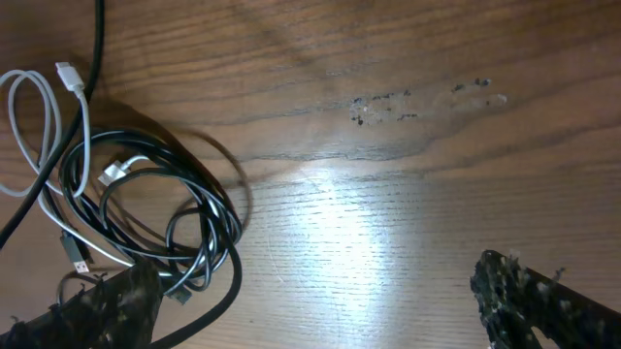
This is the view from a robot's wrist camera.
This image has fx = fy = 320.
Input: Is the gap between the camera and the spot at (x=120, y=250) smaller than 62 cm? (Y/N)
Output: Y
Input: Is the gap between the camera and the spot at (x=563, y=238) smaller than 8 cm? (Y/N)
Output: N
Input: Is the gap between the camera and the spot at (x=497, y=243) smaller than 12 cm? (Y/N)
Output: N
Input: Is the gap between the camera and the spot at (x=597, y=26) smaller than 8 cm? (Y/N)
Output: N
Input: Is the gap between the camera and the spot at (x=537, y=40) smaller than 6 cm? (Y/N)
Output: N
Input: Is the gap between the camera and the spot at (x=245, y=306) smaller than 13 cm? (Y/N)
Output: N
